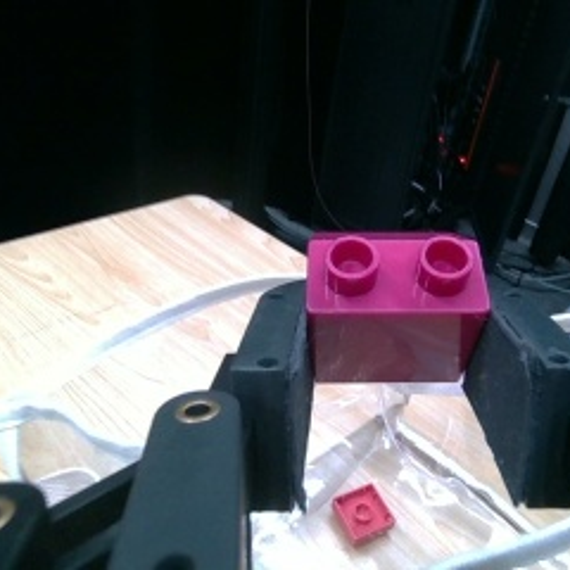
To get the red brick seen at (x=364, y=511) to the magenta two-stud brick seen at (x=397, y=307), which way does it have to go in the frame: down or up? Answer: up
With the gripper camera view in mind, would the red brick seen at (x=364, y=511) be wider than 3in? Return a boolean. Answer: false
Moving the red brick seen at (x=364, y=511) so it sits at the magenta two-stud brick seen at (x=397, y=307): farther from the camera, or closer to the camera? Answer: closer
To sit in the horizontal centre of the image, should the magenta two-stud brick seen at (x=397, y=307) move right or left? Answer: left
